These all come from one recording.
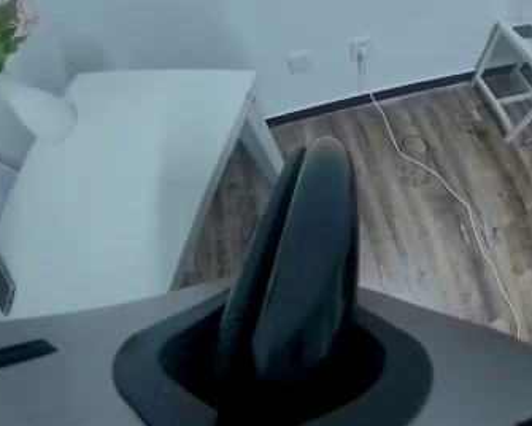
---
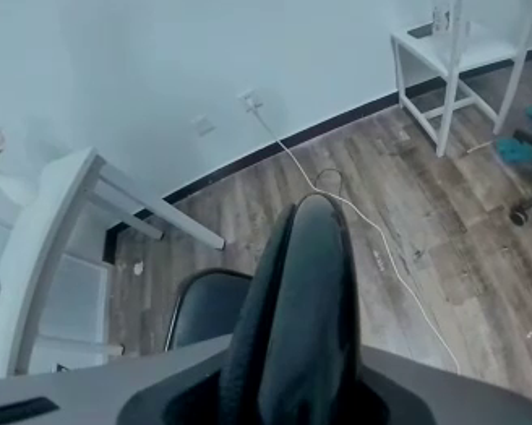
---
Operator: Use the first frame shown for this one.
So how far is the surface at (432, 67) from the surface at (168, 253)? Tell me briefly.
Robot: Around 134.6 cm.
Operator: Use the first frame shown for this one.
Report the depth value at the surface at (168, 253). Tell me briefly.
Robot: Close to 32.0 cm.
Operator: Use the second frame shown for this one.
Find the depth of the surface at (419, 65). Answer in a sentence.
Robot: It's 100.4 cm away.
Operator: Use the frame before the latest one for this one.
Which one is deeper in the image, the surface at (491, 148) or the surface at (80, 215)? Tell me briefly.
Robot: the surface at (491, 148)
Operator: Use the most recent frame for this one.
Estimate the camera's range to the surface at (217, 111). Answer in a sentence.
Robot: Its depth is about 111.9 cm.
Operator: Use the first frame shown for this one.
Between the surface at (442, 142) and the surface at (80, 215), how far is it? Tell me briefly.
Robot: approx 138.0 cm
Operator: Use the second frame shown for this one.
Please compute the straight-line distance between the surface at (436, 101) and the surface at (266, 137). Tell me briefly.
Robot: roughly 97.2 cm
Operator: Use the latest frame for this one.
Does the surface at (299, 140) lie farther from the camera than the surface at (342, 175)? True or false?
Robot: true
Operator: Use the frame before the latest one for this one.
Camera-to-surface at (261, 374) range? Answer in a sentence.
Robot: It's roughly 7.5 cm from the lens.
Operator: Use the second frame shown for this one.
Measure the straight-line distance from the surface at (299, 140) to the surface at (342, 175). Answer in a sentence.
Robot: My estimate is 35.0 cm.
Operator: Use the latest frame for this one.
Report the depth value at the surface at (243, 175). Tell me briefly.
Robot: Roughly 143.0 cm.
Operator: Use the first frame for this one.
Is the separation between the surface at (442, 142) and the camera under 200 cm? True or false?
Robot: true
